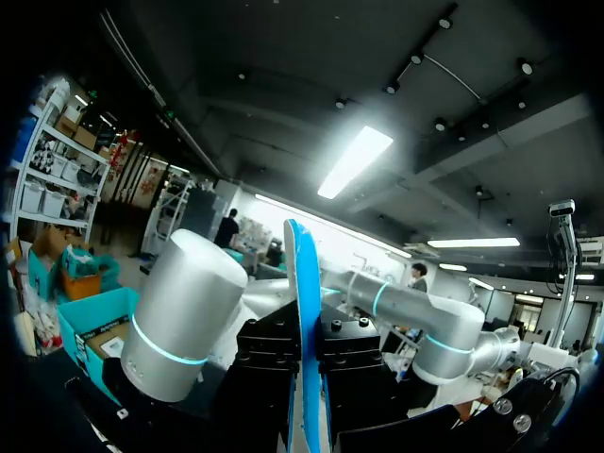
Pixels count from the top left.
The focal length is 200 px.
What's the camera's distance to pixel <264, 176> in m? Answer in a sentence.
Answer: The depth is 4.39 m.
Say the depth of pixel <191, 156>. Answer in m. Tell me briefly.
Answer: Roughly 3.70 m from the viewpoint.
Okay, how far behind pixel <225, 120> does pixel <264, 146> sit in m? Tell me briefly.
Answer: About 0.47 m.
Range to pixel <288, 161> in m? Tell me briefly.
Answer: Around 3.51 m.
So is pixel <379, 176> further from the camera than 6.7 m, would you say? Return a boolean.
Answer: False
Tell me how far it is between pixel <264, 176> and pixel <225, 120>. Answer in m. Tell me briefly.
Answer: About 1.76 m, straight-line.
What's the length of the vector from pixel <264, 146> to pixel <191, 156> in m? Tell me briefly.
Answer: About 1.91 m.
